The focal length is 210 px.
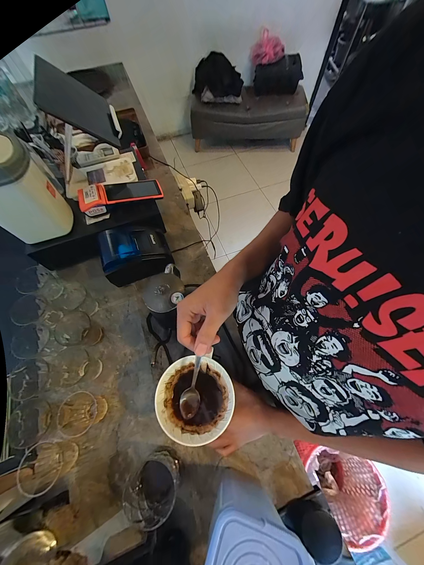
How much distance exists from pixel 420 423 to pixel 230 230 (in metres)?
1.963

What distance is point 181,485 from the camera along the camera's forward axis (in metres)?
0.382

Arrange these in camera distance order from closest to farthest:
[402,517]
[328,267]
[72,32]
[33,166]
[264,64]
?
[328,267] < [33,166] < [402,517] < [72,32] < [264,64]

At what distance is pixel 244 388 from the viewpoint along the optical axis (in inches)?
16.67

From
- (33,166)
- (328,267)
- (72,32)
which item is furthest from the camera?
(72,32)

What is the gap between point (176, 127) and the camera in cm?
235.7

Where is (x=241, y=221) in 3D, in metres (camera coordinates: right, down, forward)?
(0.294, -0.614, 2.067)

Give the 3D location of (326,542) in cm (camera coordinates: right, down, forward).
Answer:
(19.1, 43.1, 34.3)

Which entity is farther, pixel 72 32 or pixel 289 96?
pixel 289 96

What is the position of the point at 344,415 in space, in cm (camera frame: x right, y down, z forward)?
(15.4, 15.5, 24.0)

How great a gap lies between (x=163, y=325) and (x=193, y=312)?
25.6 centimetres

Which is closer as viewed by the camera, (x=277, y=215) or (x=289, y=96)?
(x=277, y=215)

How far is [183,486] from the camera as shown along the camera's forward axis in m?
0.382

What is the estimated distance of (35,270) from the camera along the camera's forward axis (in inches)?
21.38

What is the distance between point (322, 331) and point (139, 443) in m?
0.438

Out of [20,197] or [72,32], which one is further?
[72,32]

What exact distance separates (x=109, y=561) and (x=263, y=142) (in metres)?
2.859

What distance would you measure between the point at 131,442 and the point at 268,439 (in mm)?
282

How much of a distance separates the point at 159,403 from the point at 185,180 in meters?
0.773

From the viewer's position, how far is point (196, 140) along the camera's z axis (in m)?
2.155

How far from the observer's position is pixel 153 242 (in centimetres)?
56.7

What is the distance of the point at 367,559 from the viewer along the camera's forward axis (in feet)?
2.524

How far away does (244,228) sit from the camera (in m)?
2.086
